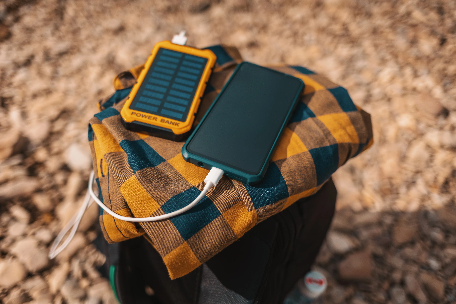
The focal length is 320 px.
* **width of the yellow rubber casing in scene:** 0.078 m.
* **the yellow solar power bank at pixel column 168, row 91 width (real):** 0.080 m.
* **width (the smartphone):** 0.087 m.
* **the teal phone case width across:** 0.089 m.
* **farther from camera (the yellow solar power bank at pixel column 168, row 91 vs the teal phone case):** The yellow solar power bank.
